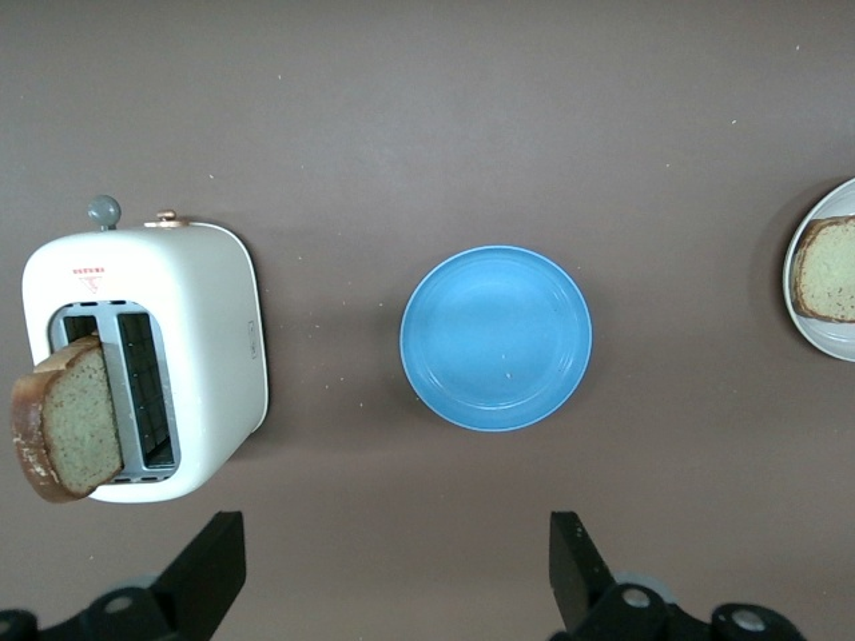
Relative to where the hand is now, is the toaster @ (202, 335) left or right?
left
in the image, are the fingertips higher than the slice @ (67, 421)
no
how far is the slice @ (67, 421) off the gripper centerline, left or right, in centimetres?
24.8 cm left
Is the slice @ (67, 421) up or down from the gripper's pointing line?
down
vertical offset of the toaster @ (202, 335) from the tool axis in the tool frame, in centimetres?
3.2 cm up
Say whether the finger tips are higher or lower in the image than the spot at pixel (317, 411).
lower
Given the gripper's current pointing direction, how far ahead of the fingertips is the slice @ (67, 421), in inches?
about 7.7 in
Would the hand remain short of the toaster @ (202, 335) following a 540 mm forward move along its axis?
no
